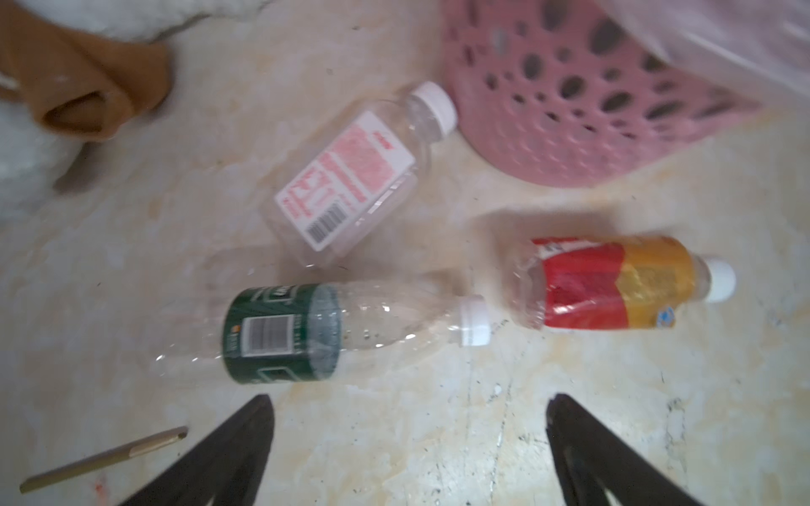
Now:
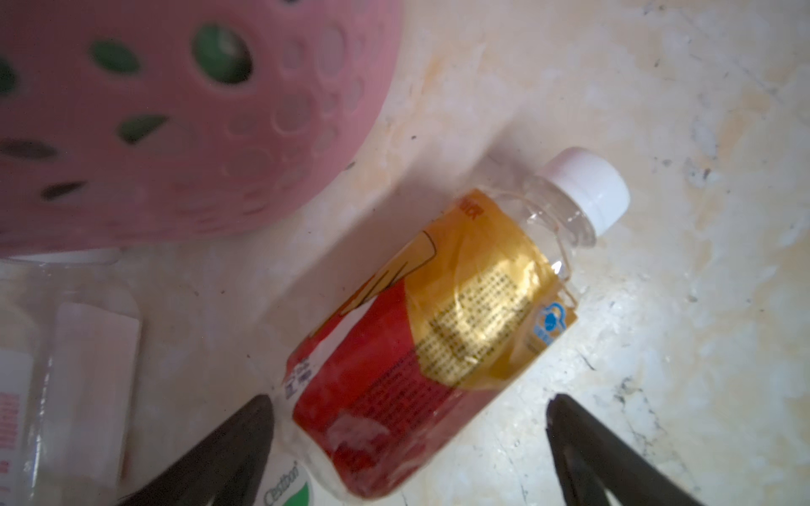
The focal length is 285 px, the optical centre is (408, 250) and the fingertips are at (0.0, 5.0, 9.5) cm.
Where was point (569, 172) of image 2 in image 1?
[713, 262]
